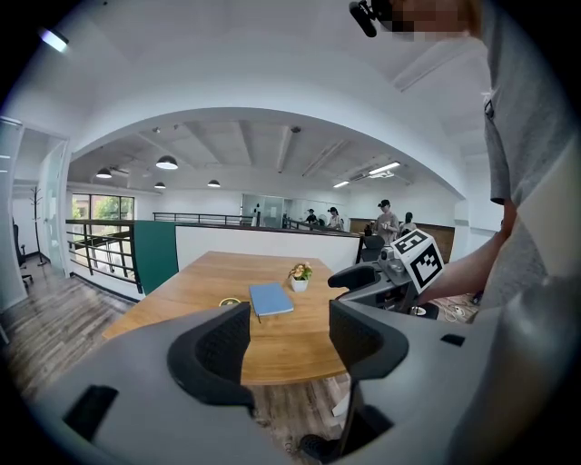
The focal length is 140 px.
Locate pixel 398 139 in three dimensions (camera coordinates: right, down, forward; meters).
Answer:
(1.448, -1.247, 1.322)

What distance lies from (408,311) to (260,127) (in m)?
4.629

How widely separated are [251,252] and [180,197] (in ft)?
22.358

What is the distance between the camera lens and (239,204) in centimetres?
607.9

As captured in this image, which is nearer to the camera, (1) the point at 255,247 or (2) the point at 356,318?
(2) the point at 356,318

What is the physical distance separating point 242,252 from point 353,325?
1200 millimetres

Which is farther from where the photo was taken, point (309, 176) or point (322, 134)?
point (309, 176)

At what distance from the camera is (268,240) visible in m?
1.200

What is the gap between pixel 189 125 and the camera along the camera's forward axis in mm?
2712

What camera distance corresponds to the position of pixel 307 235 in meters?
1.250

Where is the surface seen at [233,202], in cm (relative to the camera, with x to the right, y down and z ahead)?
(-259.2, -144.6, 602.3)

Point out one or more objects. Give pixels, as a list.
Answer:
- fan (230, 302)

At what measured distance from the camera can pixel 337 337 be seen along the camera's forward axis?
0.305 feet

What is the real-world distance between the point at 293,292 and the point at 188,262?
108.6 centimetres

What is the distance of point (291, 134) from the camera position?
3437mm

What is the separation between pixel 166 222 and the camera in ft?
3.410

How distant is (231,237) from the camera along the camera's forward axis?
1.145 meters

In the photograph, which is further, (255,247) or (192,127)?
(192,127)
